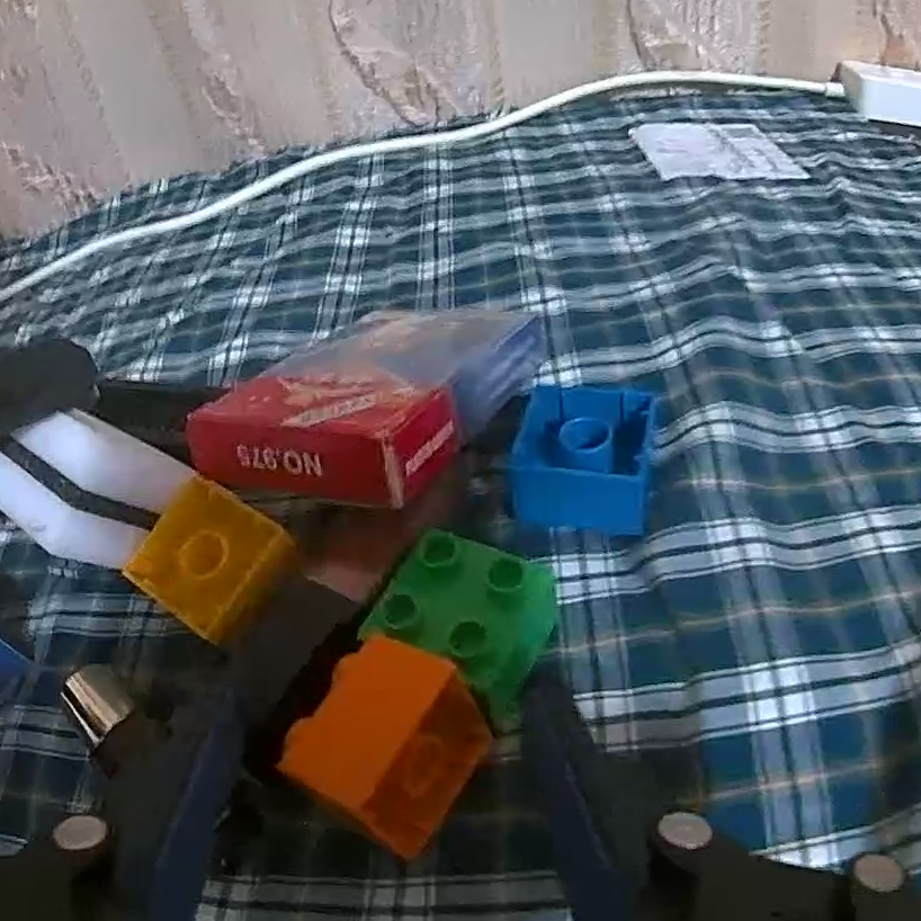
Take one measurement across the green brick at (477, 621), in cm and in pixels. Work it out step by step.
True size: about 3.6 cm
Endpoints: (396, 569), (538, 660)
Size in pixels = sqrt((538 - 396)^2 + (660 - 569)^2) = 169 px
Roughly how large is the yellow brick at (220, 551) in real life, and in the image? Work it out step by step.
True size: about 3.1 cm
Endpoints: (173, 615), (253, 507)
Size in pixels = sqrt((253 - 173)^2 + (615 - 507)^2) = 134 px
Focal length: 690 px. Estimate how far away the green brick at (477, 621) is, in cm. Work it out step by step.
Distance = focal length * true size / size in pixels = 690 * 3.6 / 169 = 14.7 cm
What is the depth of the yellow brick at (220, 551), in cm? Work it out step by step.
Distance = focal length * true size / size in pixels = 690 * 3.1 / 134 = 16.0 cm
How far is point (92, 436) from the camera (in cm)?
15.9
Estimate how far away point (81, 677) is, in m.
0.156
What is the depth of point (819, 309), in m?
0.195
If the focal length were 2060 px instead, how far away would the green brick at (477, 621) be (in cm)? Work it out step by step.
Distance = focal length * true size / size in pixels = 2060 * 3.6 / 169 = 43.9 cm
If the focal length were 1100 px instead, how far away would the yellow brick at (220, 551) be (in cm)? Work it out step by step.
Distance = focal length * true size / size in pixels = 1100 * 3.1 / 134 = 25.4 cm
